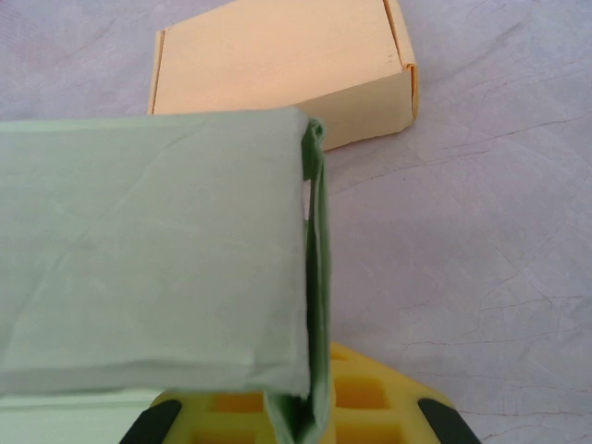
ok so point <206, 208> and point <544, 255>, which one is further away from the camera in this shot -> Point <544, 255>
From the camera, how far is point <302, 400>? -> ~6.1 centimeters
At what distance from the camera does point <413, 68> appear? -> ~16.8 centimeters
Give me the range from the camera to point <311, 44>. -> ~19.3 centimeters
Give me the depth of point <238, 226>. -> ~6.8 centimeters
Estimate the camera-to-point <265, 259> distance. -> ~6.6 centimeters
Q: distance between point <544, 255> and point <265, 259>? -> ~14.7 centimeters
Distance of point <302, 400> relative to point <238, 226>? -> ~3.3 centimeters
